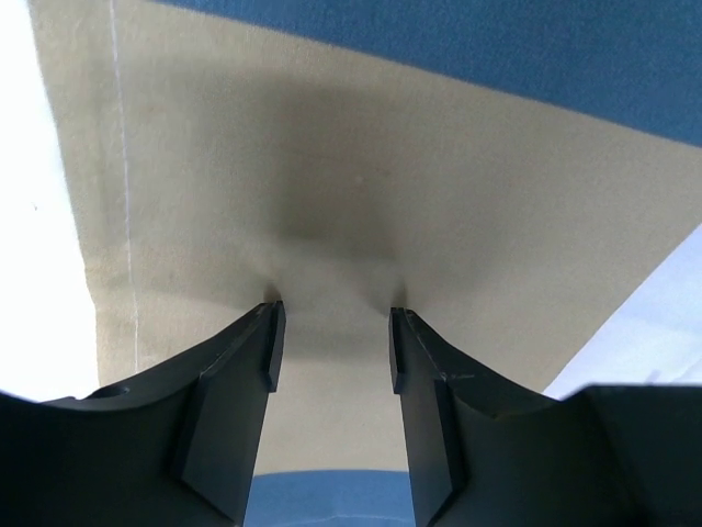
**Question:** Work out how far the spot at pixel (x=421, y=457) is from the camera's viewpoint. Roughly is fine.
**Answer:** 93 mm.

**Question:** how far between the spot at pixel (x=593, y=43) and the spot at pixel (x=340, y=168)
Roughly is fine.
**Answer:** 67 mm.

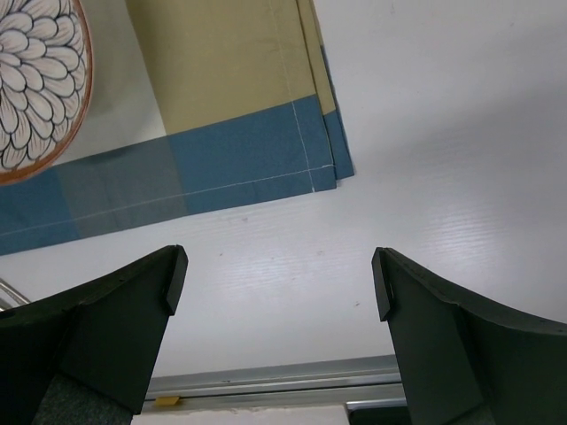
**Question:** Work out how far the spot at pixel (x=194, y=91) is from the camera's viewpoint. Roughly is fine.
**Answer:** 300 mm.

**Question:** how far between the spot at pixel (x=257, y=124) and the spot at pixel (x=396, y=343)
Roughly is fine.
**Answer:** 220 mm.

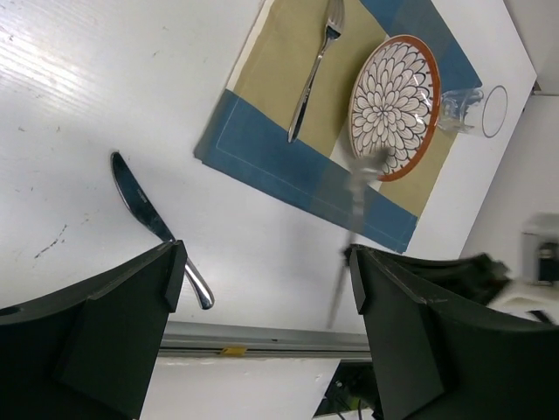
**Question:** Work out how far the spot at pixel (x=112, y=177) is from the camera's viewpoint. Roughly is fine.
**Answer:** 332 mm.

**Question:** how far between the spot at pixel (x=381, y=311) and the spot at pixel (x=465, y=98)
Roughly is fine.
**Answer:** 592 mm.

